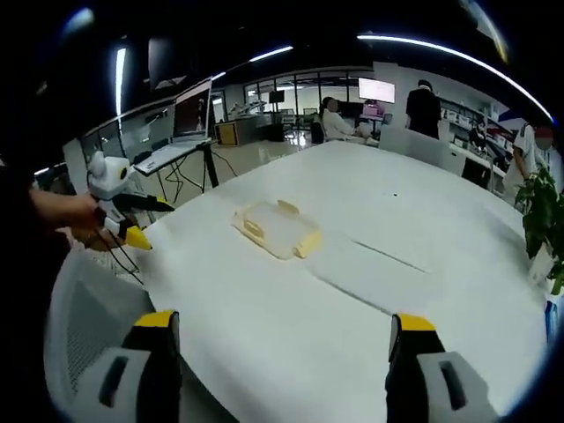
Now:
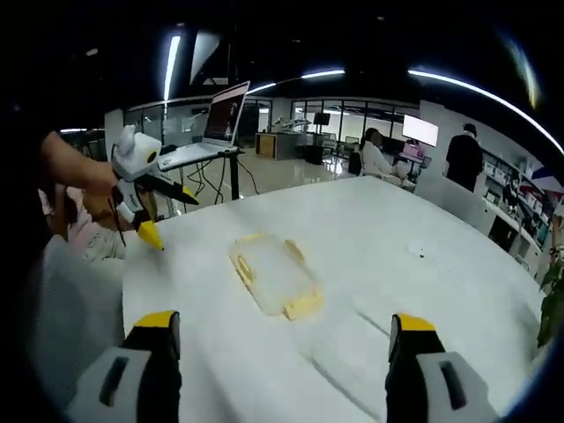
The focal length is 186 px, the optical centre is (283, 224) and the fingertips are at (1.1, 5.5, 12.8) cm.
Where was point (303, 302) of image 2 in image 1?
[309, 241]
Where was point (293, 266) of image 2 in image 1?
[290, 221]
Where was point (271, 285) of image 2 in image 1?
[279, 237]
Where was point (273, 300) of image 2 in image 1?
[283, 246]
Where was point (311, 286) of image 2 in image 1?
[311, 230]
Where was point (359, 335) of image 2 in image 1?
[357, 257]
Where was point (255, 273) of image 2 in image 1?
[261, 231]
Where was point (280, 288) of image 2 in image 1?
[286, 237]
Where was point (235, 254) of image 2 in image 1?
[240, 221]
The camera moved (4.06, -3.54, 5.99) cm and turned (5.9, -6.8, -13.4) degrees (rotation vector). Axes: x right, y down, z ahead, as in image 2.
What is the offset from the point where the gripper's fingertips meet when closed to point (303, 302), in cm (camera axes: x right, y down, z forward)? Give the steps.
Match in image 1: (309, 241)
Lens distortion: too large to triangulate
Depth by eye: about 25.2 cm
Right of the camera: about 2.9 cm
Down from the camera: about 11.3 cm
From the fingertips = (right, down, depth) - fingertips = (2.9, 11.3, 25.2) - (1.1, 5.5, 12.8) = (1.8, 5.8, 12.4) cm
Would the fingertips close on that exact spot? no
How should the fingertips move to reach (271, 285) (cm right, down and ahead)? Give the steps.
Match in image 1: (279, 237)
Lens distortion: too large to triangulate
Depth by eye: about 27.9 cm
Right of the camera: about -1.8 cm
Down from the camera: about 9.6 cm
From the fingertips = (right, down, depth) - fingertips = (-1.8, 9.6, 27.9) - (1.1, 5.5, 12.8) = (-2.9, 4.1, 15.1) cm
Would the fingertips close on that exact spot? no
